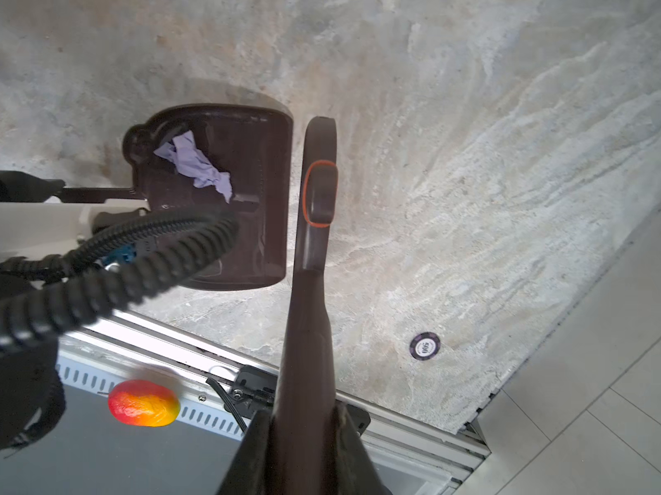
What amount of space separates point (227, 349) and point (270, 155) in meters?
0.23

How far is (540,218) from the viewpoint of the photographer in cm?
35.2

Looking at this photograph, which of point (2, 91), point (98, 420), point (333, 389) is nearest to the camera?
point (333, 389)

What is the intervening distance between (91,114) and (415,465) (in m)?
0.60

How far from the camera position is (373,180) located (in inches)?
12.05

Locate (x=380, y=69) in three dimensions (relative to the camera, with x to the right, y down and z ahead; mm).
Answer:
(43, -153, 277)

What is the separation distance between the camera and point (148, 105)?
0.812 feet

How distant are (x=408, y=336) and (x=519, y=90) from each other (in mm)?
270

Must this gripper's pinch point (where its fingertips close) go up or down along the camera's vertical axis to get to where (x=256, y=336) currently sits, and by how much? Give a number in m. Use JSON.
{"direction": "down", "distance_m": 0.049}

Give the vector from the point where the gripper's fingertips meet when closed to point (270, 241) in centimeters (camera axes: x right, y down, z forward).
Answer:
(-5.2, -6.2, 20.4)

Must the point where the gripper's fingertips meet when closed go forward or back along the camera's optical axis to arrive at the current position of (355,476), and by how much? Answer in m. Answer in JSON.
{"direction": "back", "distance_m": 0.026}

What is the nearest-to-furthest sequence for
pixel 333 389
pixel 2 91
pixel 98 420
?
pixel 333 389 → pixel 2 91 → pixel 98 420

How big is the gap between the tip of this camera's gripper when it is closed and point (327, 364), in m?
0.02

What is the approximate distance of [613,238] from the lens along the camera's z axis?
1.228 feet

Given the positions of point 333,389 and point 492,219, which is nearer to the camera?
point 333,389

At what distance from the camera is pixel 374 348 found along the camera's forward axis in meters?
0.37

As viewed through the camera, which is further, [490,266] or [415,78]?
[490,266]

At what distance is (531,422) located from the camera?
17.06 inches

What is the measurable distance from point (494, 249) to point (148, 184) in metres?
0.38

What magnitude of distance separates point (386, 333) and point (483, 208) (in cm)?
17.4

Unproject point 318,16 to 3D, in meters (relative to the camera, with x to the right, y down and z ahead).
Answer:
(-0.013, -0.187, 0.256)

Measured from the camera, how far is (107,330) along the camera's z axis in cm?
29.7

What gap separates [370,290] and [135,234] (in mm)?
266

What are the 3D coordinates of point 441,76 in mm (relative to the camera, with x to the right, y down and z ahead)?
(100, -149, 289)

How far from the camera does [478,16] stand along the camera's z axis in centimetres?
28.1

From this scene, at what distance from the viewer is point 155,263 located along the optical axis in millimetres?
62

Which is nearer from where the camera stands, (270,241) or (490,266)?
(270,241)
